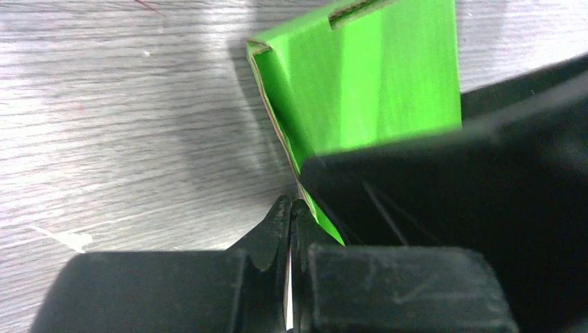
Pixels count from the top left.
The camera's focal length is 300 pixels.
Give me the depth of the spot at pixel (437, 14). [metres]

0.116 metres

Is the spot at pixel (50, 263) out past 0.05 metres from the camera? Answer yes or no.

Yes

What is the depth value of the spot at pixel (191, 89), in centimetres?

11.4 centimetres

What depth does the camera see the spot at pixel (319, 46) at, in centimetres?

9.9 centimetres

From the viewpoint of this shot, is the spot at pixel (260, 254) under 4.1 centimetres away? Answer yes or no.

No

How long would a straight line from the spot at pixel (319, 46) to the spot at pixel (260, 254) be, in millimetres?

69 millimetres

